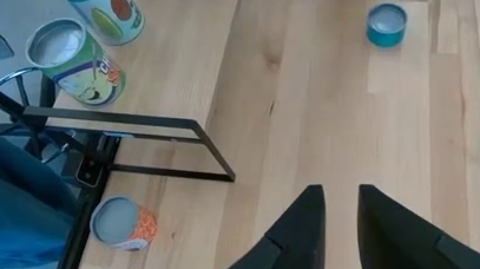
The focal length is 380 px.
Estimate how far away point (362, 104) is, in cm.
58.7
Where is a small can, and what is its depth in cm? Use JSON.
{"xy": [123, 222], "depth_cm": 48.9}
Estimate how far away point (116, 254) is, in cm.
52.6
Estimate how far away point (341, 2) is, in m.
0.673
